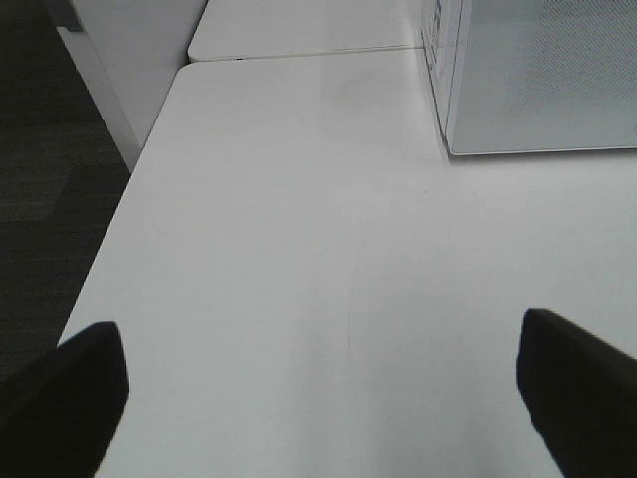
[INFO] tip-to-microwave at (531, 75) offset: 20 centimeters to the right / 3 centimeters up / 36 centimeters forward
